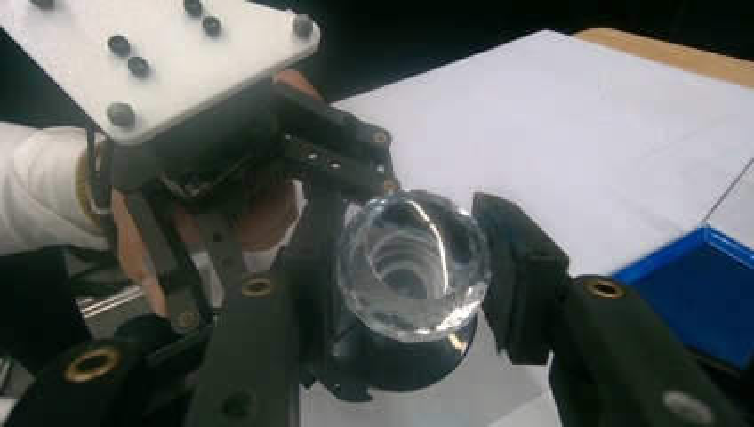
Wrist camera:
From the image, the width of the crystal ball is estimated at 32 millimeters.
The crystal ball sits 86 millimeters from the camera.
